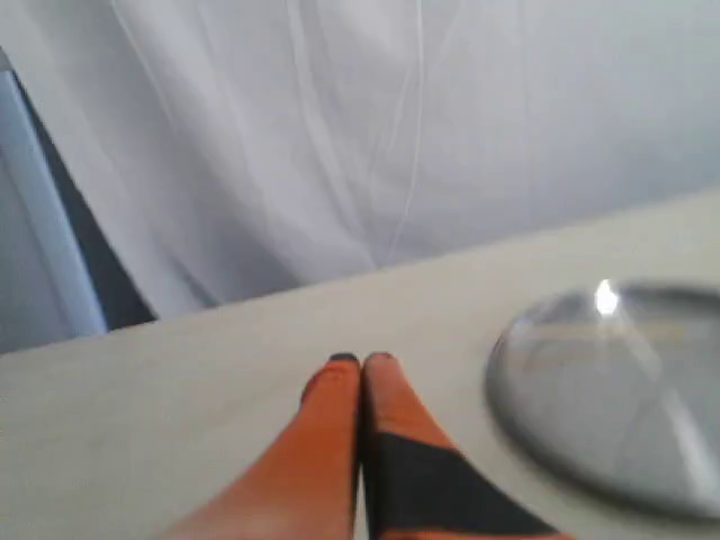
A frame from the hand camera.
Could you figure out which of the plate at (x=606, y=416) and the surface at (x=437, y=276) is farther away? The surface at (x=437, y=276)
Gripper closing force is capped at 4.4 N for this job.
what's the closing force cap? The closing force is capped at 4.4 N.
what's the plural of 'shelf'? The plural of 'shelf' is 'shelves'.
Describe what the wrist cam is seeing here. An orange and black gripper points out over a pale tabletop from the bottom of the frame. A shiny grey plate or tray sits on the right, partly cut off by the edge. White fabric hangs behind the table, and the whole image is a bit blurry.
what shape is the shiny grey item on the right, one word Round
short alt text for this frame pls Orange and black gripper over a pale tabletop
